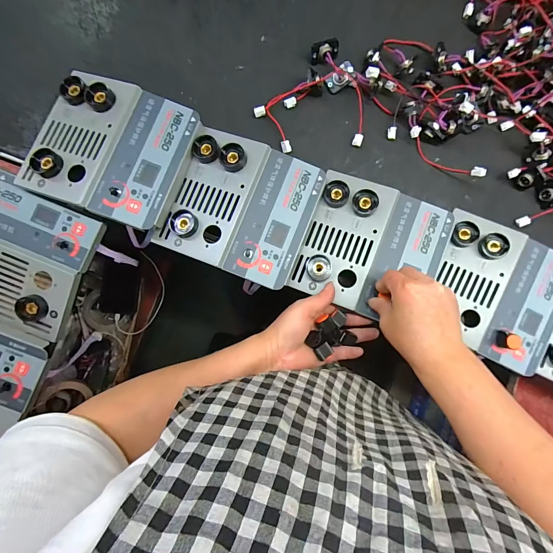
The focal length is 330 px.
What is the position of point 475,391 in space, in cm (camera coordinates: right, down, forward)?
(16.2, 9.3, 26.4)

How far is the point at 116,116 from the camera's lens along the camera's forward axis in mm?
380

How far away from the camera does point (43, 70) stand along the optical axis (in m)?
0.42

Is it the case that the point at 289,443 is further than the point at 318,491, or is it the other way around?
the point at 289,443

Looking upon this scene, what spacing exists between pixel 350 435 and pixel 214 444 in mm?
99

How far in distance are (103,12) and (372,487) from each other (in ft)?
1.96

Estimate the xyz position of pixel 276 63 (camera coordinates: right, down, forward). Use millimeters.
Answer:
(0, -290, 442)

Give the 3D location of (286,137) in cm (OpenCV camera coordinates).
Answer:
(1.4, -18.0, 42.0)

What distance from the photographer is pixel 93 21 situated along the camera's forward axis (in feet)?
1.41

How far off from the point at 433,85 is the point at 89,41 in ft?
1.49

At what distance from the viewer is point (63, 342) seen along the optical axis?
2.375 ft

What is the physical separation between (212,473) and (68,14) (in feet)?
1.87

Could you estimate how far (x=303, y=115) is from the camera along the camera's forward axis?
43.3 cm

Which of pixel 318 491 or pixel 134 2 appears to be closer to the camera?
pixel 318 491

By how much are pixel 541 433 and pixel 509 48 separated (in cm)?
49.4

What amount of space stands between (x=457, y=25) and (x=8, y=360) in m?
0.72

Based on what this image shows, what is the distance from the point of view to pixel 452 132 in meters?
0.42

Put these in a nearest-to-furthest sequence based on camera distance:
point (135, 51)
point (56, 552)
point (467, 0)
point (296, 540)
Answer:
point (56, 552) < point (296, 540) < point (135, 51) < point (467, 0)

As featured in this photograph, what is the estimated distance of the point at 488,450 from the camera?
0.25 meters

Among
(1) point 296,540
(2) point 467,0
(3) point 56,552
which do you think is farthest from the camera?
(2) point 467,0

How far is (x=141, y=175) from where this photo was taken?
0.37 meters

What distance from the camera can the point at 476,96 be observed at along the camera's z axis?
0.44 metres

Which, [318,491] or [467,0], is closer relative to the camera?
[318,491]
